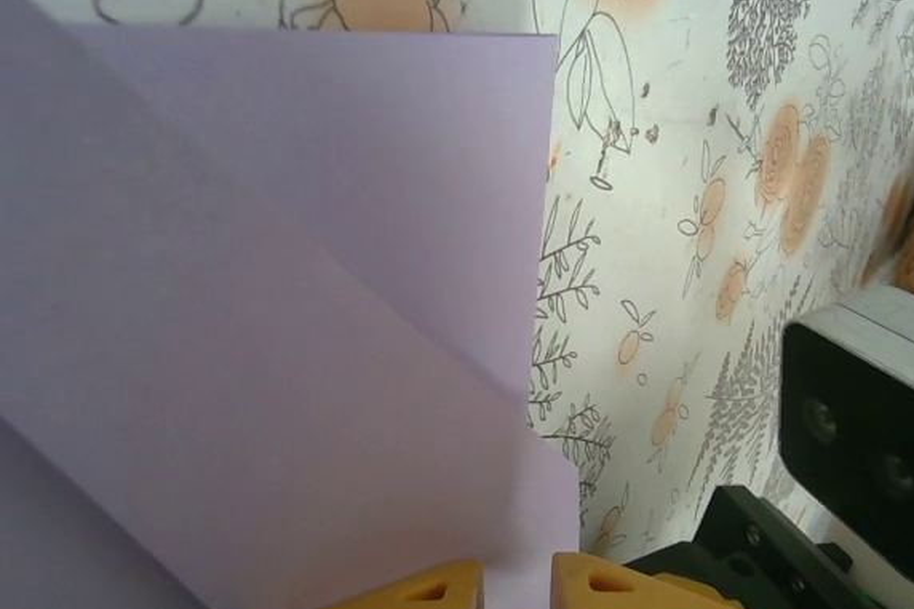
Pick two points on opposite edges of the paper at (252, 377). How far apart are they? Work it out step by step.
True size ≈ 3.1 cm
Edges: (127, 529), (343, 268)
Size in pixels = √((343 - 127)² + (529 - 268)²) = 339 px
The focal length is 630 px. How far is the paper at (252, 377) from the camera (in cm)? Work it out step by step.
Depth = focal length · true size / size in pixels = 630 · 3.1 / 339 = 5.8 cm
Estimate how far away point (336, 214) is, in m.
0.06
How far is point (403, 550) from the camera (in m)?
0.08
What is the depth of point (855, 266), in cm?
32.3
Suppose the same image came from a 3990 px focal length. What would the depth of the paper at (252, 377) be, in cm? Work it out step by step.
Depth = focal length · true size / size in pixels = 3990 · 3.1 / 339 = 36.5 cm
